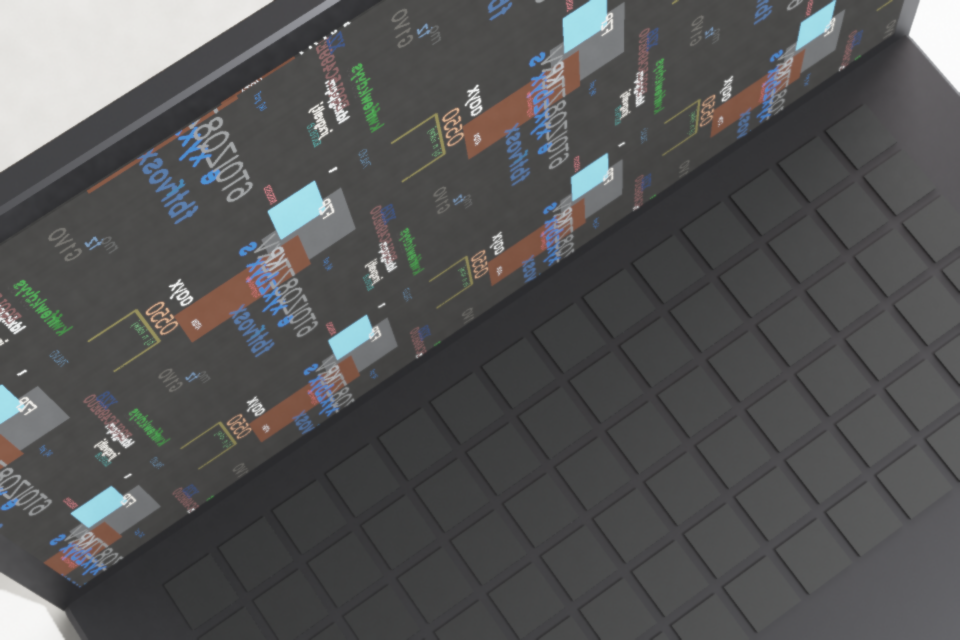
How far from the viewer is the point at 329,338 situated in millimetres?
427

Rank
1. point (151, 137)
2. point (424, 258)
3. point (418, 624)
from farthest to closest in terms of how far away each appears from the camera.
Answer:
point (418, 624) → point (424, 258) → point (151, 137)

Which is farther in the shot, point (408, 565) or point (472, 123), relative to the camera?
point (408, 565)

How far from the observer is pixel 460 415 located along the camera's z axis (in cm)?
47.9

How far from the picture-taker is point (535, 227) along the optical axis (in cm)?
45.2

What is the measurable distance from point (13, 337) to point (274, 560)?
157mm

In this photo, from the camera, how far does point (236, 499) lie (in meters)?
0.474

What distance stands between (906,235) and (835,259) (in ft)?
0.078

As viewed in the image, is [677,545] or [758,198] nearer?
[677,545]

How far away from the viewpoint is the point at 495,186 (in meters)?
0.414

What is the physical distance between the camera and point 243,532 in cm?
47.0

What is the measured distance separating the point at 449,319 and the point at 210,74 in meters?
0.178

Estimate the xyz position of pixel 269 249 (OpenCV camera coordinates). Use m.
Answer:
(-0.049, -0.016, 0.367)

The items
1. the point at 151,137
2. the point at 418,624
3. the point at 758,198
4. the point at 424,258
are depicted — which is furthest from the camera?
the point at 758,198

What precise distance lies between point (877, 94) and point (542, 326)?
0.132 meters

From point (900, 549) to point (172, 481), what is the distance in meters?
0.211

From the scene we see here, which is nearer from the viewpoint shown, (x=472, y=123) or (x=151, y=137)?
(x=151, y=137)

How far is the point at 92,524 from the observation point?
1.408 feet

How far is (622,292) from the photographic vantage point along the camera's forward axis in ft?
1.605

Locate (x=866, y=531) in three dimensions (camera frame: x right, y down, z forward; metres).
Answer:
(0.113, 0.062, 0.467)

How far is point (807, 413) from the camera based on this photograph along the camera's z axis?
47.7cm

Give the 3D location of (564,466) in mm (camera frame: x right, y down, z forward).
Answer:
(25, 44, 474)

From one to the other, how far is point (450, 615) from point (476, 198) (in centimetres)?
12.8
